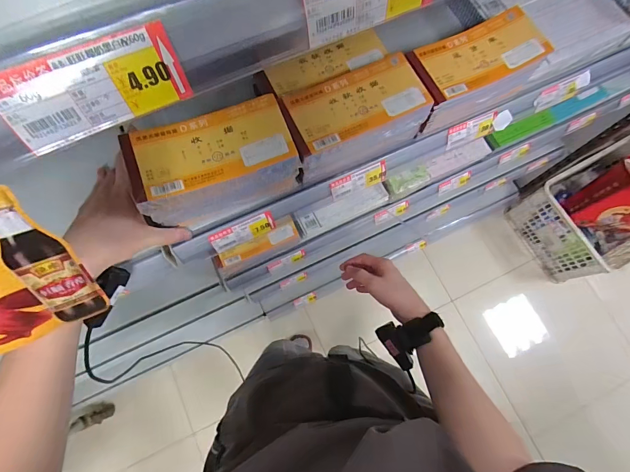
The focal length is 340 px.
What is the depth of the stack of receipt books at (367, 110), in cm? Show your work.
Endpoints: (302, 140), (428, 91)
Actual span ≈ 17.7 cm
Span in pixels = √((428 - 302)² + (140 - 91)²) = 135 px
Depth = focal length × actual span / span in pixels = 340 × 17.7 / 135 = 44.6 cm
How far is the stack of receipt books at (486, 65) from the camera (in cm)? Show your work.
Endpoints: (519, 6), (420, 135)
Actual span ≈ 22.3 cm
Span in pixels = √((519 - 420)² + (135 - 6)²) = 163 px
Depth = focal length × actual span / span in pixels = 340 × 22.3 / 163 = 46.5 cm
